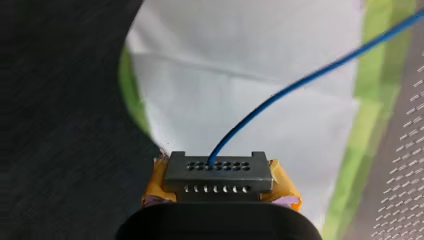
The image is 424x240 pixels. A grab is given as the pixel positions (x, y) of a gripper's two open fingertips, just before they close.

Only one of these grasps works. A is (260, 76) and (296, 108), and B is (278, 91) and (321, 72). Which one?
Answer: A

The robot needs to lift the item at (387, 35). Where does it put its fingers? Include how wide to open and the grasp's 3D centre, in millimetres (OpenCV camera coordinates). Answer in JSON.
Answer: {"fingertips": [[338, 45], [352, 66]], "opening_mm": 32, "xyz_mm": [165, -90, 378]}

